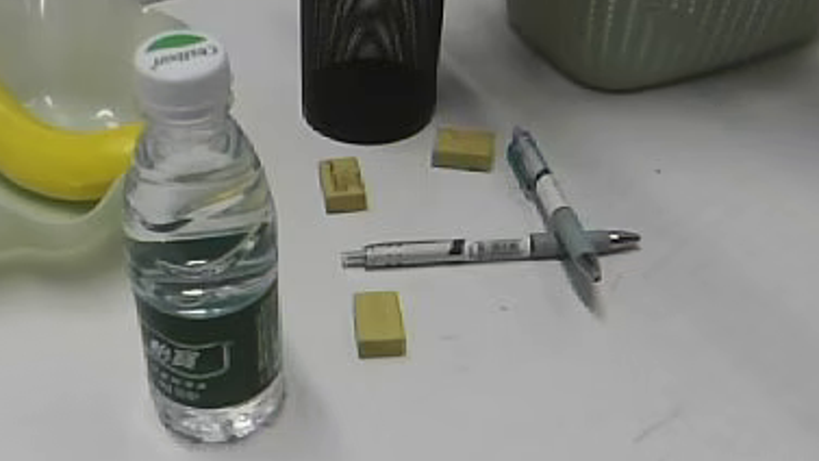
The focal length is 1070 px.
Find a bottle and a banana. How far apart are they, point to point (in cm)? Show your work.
Bottle: pixel (200, 212), depth ≈ 36.6 cm
Banana: pixel (55, 162), depth ≈ 54.9 cm
Offset across the image ≈ 10.1 cm
Depth offset = 54.9 - 36.6 = 18.3 cm
Distance = √(offset across the image² + depth offset²) = √(10.1² + 18.3²) = 20.9 cm
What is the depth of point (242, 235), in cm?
37.8
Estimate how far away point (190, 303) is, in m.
0.39
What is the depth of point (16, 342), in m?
0.50
